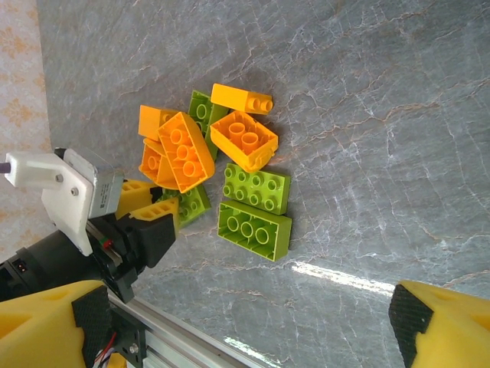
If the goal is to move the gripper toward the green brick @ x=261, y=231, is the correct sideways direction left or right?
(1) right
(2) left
(1) right
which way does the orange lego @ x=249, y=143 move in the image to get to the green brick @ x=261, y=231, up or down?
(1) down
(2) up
(1) down
